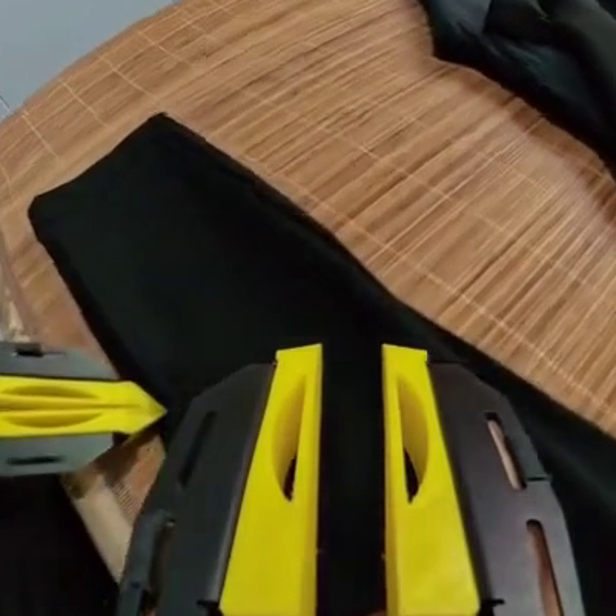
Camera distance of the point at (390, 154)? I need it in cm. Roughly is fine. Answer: 36 centimetres.
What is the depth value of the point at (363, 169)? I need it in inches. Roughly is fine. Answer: 14 inches.
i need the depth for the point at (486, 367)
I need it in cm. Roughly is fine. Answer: 24 centimetres.
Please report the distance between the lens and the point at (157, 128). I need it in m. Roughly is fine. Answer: 0.42 metres.
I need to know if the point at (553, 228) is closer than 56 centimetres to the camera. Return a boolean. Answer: True
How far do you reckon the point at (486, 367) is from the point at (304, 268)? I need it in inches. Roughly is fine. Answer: 5 inches.
